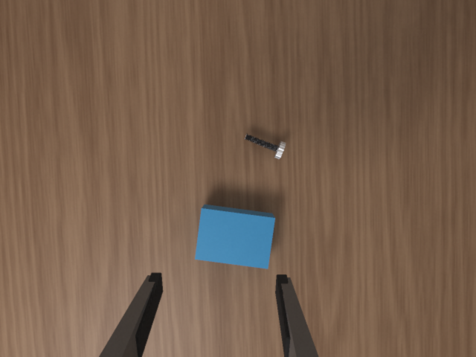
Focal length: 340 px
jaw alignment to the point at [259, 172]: 0.027 m right and 0.024 m up
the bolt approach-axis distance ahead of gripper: 0.108 m
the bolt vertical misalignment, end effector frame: 0.047 m up
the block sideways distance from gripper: 0.008 m right
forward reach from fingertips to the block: 0.074 m
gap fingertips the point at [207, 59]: 0.177 m
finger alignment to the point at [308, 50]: 0.066 m right and 0.118 m up
